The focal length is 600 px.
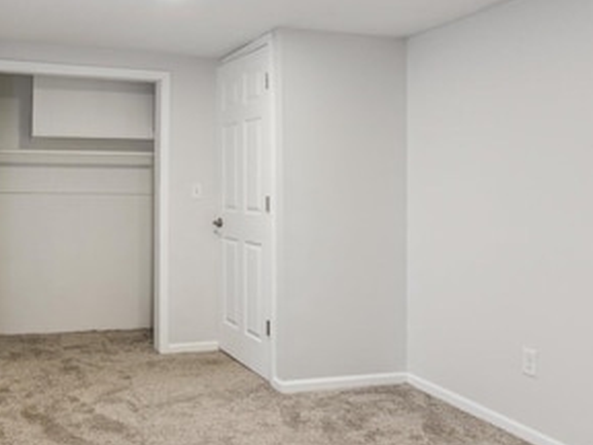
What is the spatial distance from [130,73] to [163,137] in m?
0.52

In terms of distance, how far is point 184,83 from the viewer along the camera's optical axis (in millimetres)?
4359

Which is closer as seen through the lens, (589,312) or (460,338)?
(589,312)

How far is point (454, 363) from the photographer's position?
3.78m

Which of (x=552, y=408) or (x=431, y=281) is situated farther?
(x=431, y=281)

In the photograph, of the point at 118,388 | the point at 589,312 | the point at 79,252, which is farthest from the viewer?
the point at 79,252

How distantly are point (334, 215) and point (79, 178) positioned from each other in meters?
2.17

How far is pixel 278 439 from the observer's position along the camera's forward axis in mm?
3068

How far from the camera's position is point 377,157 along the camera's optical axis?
13.1 ft

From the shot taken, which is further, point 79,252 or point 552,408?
point 79,252

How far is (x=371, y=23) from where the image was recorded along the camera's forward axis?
12.0 feet

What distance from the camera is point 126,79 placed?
424cm

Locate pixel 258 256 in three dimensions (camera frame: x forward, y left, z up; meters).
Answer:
(4.00, 0.27, -0.21)

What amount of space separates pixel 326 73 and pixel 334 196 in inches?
30.5

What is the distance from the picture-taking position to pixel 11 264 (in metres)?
4.50

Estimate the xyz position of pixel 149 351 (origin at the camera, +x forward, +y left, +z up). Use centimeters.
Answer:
(441, 110, -94)

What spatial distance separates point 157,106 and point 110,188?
2.92 feet

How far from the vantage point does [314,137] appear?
381 cm

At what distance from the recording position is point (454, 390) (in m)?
3.78

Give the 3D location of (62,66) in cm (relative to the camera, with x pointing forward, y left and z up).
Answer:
(388, 161, 107)

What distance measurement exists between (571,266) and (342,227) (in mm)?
1286

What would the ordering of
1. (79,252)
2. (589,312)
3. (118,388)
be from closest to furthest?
(589,312)
(118,388)
(79,252)

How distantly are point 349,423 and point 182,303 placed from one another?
1.62 meters
